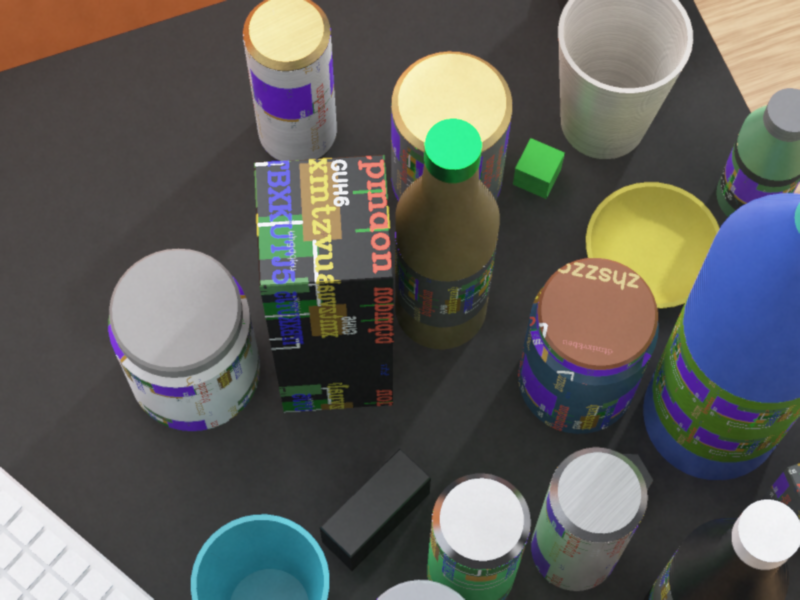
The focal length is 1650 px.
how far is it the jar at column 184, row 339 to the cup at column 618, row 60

about 14.3 inches

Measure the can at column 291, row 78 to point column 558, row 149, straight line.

about 8.3 inches

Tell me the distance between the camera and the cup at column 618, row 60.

about 43.5 inches

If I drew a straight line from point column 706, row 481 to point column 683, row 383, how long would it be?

about 4.9 inches

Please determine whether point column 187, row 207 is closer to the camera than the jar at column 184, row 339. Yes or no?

no

